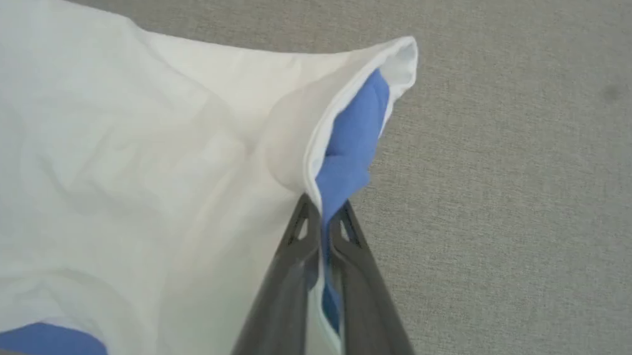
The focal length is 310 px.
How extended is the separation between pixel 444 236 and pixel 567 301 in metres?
0.097

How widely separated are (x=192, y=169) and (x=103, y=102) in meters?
0.069

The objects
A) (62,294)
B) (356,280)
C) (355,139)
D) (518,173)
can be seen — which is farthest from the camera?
(518,173)

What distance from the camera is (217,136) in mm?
174

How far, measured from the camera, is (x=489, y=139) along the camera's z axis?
204 millimetres

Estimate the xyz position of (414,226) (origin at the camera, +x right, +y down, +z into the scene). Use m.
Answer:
(0.060, 0.030, 0.188)

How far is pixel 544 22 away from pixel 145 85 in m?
0.296

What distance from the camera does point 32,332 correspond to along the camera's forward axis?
16.0 cm

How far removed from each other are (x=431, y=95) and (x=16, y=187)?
0.257 metres

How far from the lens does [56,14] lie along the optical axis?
0.182m

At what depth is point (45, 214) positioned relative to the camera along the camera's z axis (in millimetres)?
164

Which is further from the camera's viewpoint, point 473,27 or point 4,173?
point 473,27

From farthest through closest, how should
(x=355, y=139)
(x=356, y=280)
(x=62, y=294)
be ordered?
(x=62, y=294) > (x=355, y=139) > (x=356, y=280)

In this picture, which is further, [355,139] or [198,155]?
[198,155]

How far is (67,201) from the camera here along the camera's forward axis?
165mm

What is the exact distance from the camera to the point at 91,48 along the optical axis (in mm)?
179

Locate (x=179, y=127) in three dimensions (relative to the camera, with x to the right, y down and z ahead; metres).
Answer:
(-0.079, -0.029, 0.176)

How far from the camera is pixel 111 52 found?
17.9 cm

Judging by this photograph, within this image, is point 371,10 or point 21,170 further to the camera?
point 371,10

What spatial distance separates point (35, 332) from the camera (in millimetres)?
160

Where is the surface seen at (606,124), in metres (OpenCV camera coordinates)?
(0.222, -0.040, 0.228)

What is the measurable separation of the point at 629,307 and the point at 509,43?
0.667ft

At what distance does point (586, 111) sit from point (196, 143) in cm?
27.7
